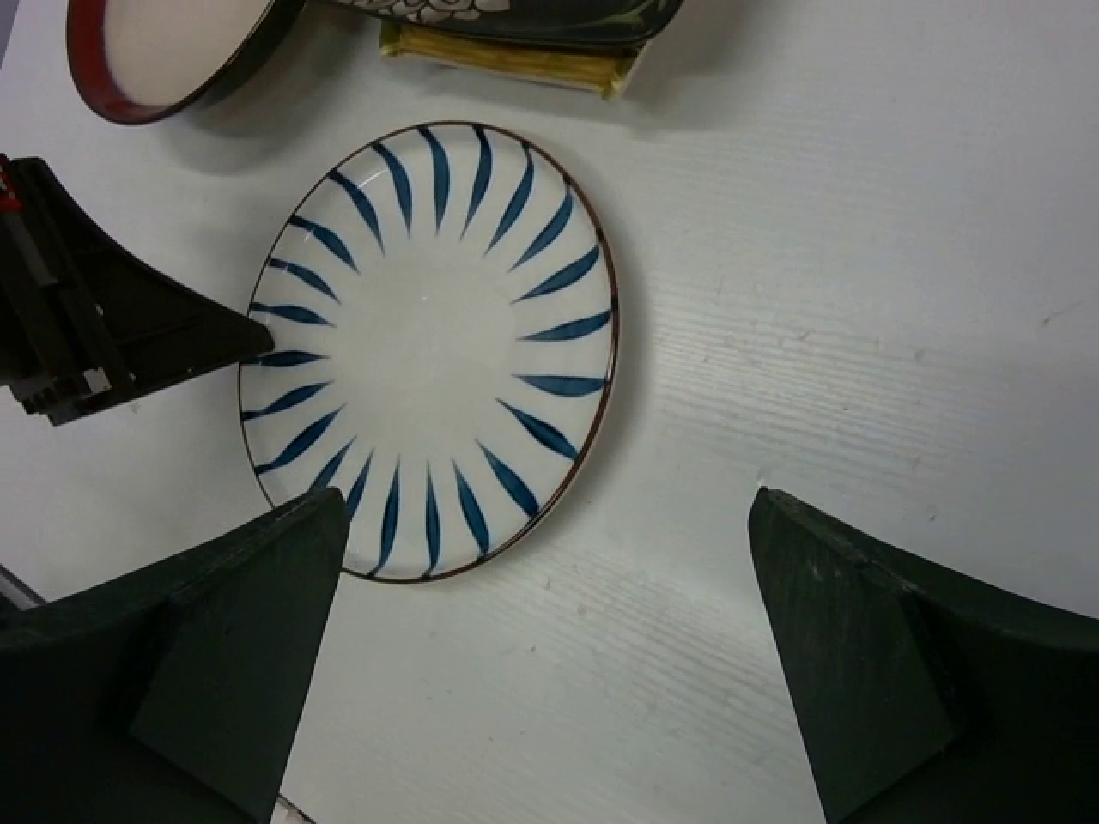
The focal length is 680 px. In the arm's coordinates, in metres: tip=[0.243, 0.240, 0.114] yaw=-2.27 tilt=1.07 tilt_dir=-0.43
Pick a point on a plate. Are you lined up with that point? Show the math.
Plate: at (437, 296)
Where the gripper would land if it went straight down: (681, 506)
Error right in the image ~ -0.108 m
Error up in the image ~ 0.095 m
Image right, in the arm's axes = (cos(yaw), sin(yaw)) = (cos(-2.27), sin(-2.27)) = (-0.644, -0.765)
Image up, in the arm's axes = (-sin(yaw), cos(yaw)) = (0.765, -0.644)
Move = error right * image right + error up * image up = -0.108 * (-0.644, -0.765) + 0.095 * (0.765, -0.644) = (0.142, 0.021) m
Goal = tip + move = (0.243, 0.240) + (0.142, 0.021) = (0.385, 0.261) m
Distance to move = sqrt(0.142**2 + 0.021**2) = 0.144 m
Lined up (within 0.02 m)? 0.144 >= 0.02, so no
